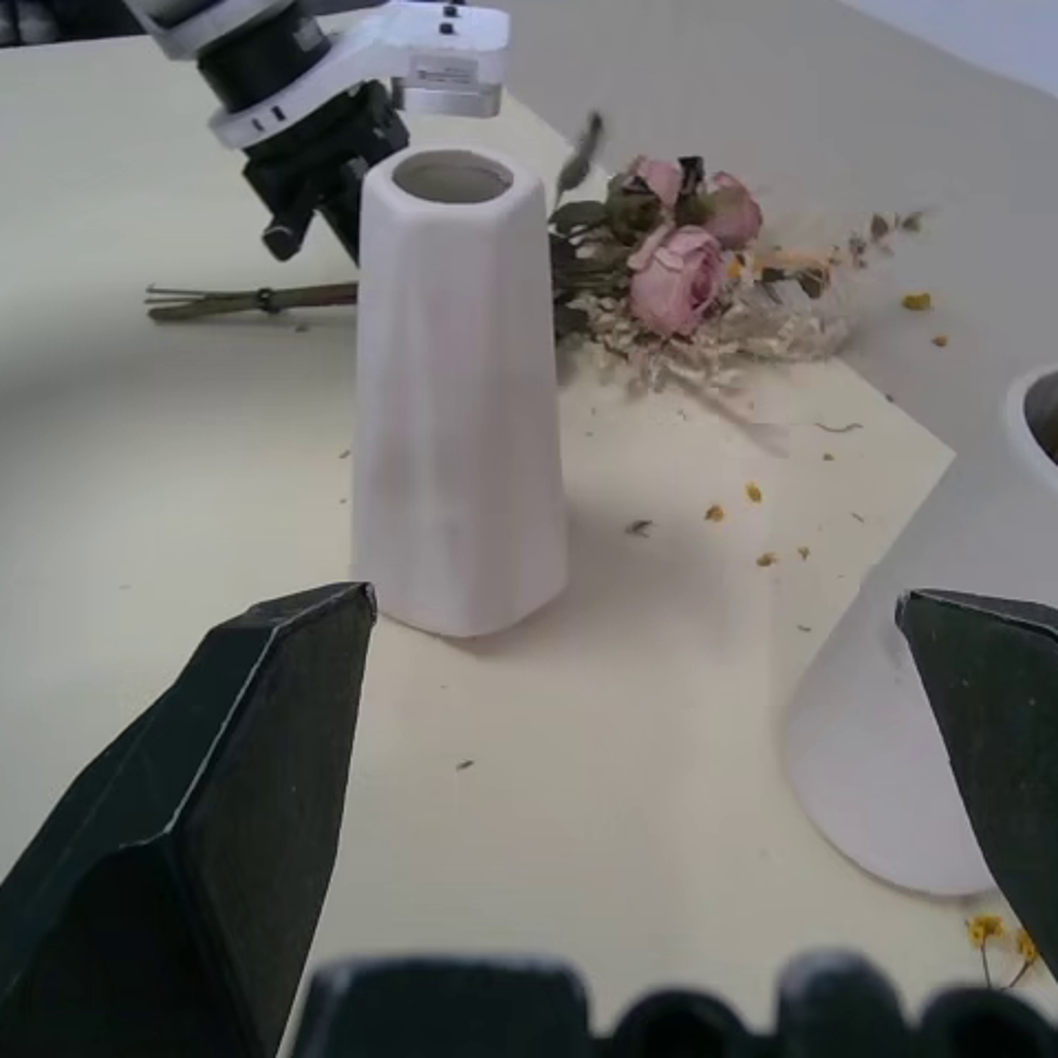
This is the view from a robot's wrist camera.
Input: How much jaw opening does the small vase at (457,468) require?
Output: Just about 5.6 cm.
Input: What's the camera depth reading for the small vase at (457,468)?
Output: About 24.7 cm.
